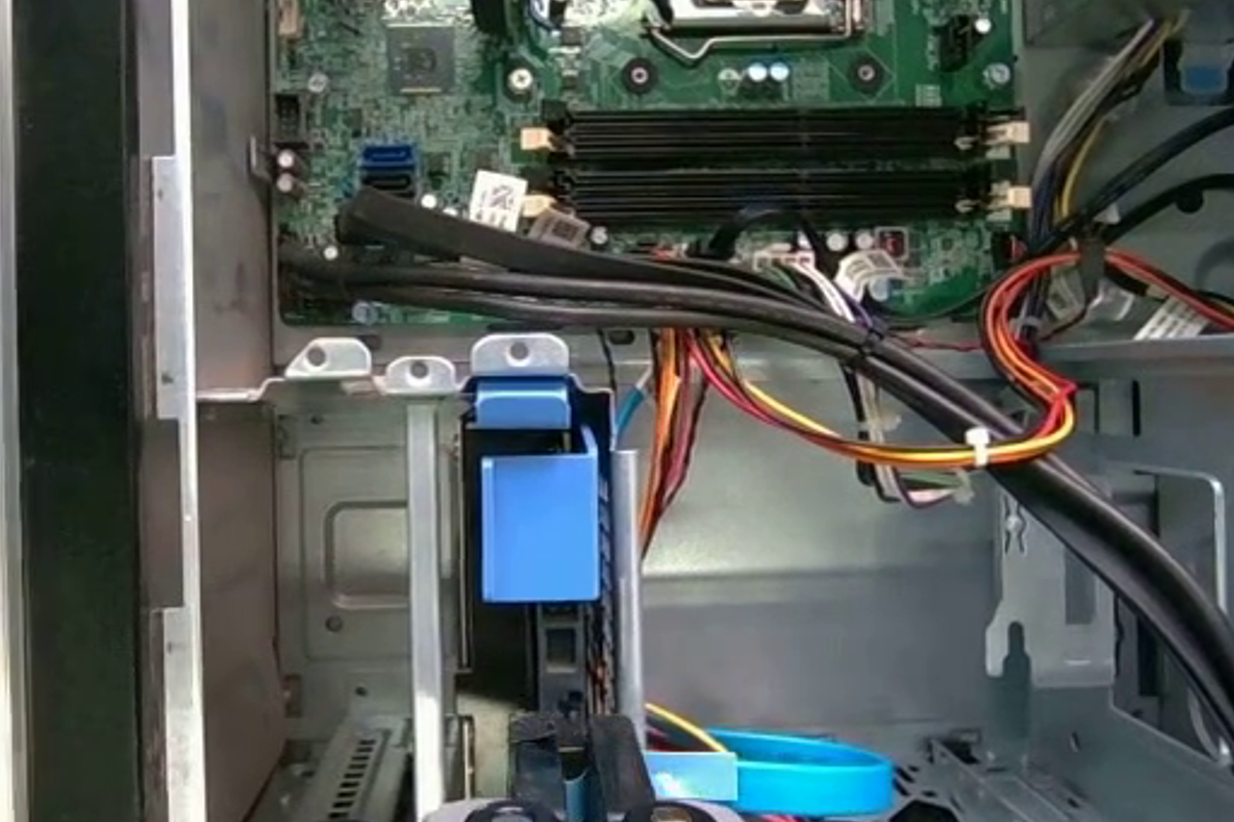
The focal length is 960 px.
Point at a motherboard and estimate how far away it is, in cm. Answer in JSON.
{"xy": [603, 18], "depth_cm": 31.2}
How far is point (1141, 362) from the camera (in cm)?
25.5
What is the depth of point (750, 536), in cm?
32.8
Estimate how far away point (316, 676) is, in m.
0.32
